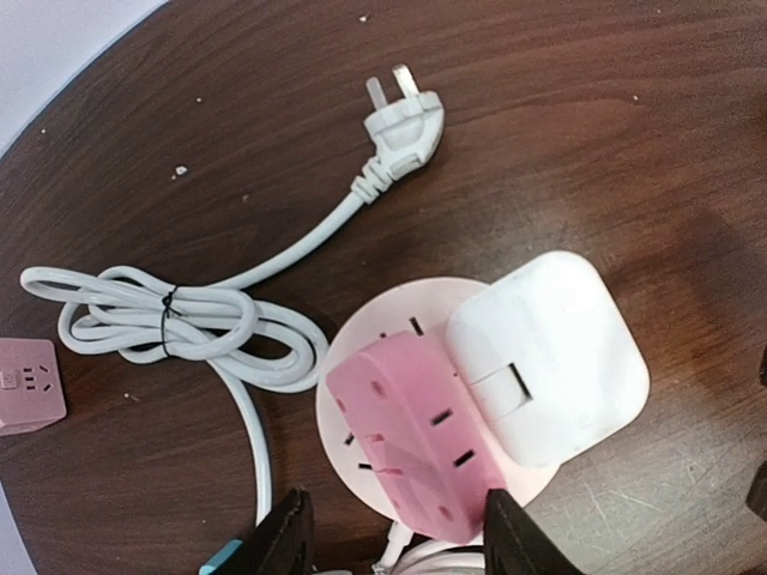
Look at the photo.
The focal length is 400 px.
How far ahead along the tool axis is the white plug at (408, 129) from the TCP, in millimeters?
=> 111 millimeters.
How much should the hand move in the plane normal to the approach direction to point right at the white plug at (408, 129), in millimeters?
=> 4 millimeters right, 86 millimeters up.
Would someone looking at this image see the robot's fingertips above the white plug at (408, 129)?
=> No.
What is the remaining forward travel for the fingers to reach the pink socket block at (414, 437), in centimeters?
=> 2.5 centimeters.
